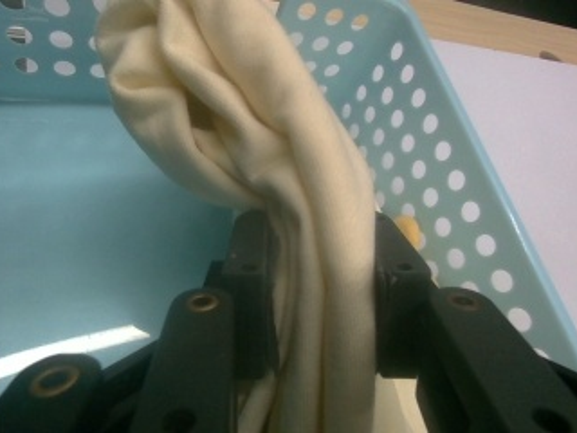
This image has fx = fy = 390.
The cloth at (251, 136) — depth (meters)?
0.092 m
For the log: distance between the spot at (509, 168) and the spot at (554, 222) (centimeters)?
5.3 cm
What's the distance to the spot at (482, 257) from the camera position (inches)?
6.3 in
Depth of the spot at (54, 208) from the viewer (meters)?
0.166 m
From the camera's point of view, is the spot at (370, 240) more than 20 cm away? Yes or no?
no
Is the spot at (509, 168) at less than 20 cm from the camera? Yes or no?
no
